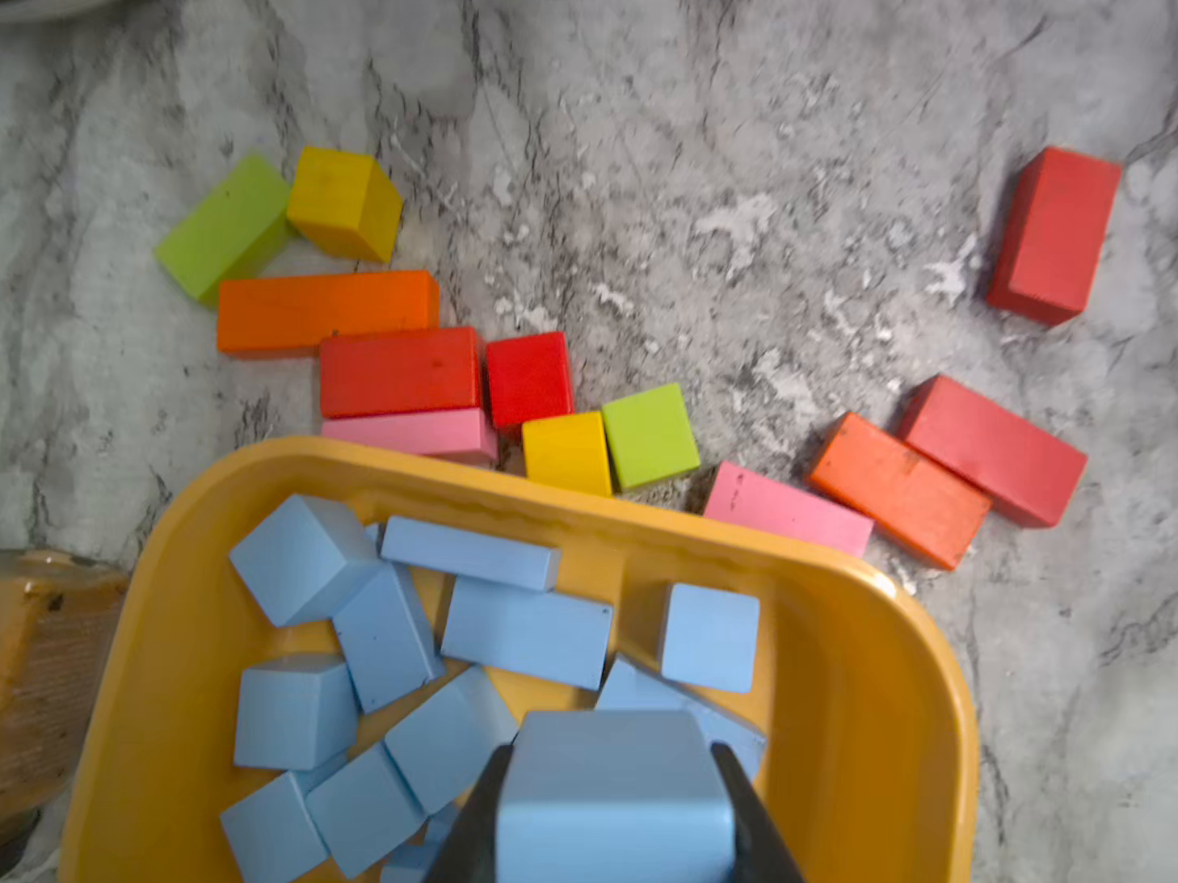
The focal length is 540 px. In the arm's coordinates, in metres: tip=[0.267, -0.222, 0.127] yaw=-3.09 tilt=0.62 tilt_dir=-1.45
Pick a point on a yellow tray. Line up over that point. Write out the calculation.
Yellow tray: pixel (924, 725)
Going straight down, the gripper lands at: (601, 770)
Gap right in the image ~ 0.089 m
Gap up in the image ~ -0.011 m (as if seen from straight overhead; perspective puts the point's pixel above the landing spot)
Image right, in the arm's axes = (cos(yaw), sin(yaw)) = (cos(-3.09), sin(-3.09)) = (-0.999, -0.052)
Image up, in the arm's axes = (-sin(yaw), cos(yaw)) = (0.052, -0.999)
Move = gap right * image right + gap up * image up = 0.089 * (-0.999, -0.052) + (-0.011) * (0.052, -0.999) = (-0.089, 0.006) m
New position = tip + move = (0.267, -0.222) + (-0.089, 0.006) = (0.178, -0.216) m
Length of the move = sqrt((-0.089)**2 + 0.006**2) = 0.089 m
Lined up before moving (within 0.02 m)? 0.089 >= 0.02, so no
